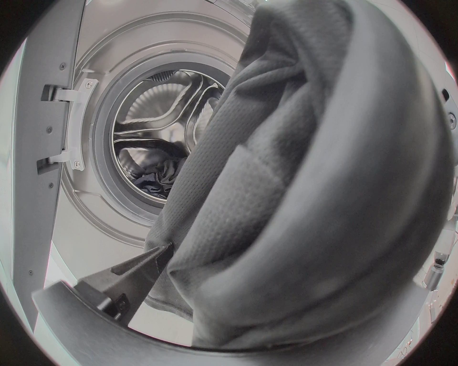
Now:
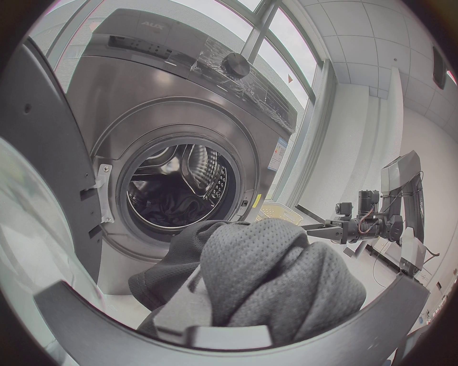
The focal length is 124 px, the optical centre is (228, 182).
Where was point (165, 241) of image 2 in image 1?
[156, 215]
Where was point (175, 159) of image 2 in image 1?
[180, 126]
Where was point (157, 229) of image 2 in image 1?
[147, 198]
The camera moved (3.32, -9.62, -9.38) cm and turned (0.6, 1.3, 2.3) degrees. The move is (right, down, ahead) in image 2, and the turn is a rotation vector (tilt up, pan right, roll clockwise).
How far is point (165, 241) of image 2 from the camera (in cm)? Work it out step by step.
Match in image 1: (156, 215)
Lens distortion: too large to triangulate
Estimated depth ≈ 30.7 cm
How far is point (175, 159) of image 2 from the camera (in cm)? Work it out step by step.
Match in image 1: (180, 126)
Lens distortion: too large to triangulate
Estimated depth ≈ 48.9 cm
